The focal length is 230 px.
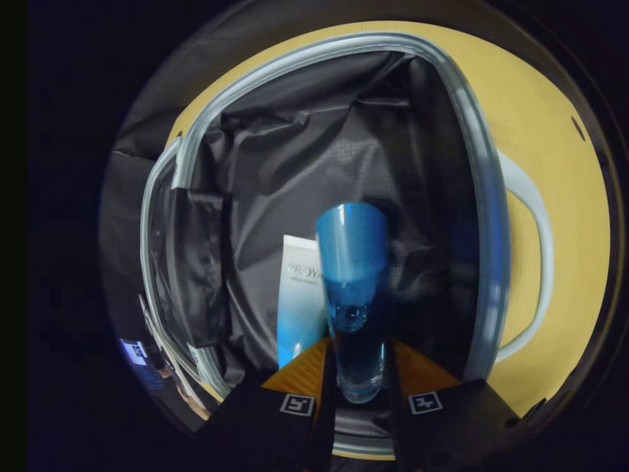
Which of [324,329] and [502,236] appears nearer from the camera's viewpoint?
[502,236]

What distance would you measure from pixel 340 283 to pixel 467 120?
132mm

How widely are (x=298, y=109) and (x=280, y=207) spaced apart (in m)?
0.118

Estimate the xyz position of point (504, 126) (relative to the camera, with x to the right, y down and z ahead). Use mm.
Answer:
(153, -112, 109)

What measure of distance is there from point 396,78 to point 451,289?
194 mm

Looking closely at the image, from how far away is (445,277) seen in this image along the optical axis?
11.7 centimetres

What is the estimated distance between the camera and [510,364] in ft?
0.359

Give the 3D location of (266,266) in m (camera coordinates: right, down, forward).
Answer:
(-0.045, 0.031, 0.194)

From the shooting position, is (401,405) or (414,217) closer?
(401,405)

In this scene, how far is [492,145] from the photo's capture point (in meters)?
0.078

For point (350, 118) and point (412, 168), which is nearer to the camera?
point (412, 168)

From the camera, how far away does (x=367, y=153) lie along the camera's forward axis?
16.3 cm

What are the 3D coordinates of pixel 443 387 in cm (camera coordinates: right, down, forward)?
(5.4, 8.0, 6.4)

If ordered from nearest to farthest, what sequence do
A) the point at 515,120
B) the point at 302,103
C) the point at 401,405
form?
the point at 401,405
the point at 515,120
the point at 302,103

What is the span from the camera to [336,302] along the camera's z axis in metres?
0.123

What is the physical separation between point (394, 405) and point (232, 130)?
0.293 m

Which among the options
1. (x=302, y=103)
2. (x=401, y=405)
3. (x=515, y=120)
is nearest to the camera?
(x=401, y=405)

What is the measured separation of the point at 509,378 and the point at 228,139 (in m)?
0.429

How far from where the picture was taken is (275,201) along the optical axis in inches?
7.72

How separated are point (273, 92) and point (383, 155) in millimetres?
138

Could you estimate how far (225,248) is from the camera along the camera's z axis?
20.9 centimetres

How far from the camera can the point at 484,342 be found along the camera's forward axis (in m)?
0.073

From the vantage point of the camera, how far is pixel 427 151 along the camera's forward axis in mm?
136
